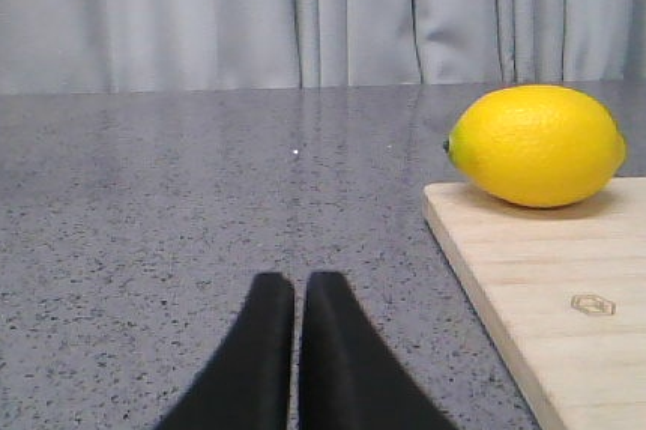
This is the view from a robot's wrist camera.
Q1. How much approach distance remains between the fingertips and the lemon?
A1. about 23.9 centimetres

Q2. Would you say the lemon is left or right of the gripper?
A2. right

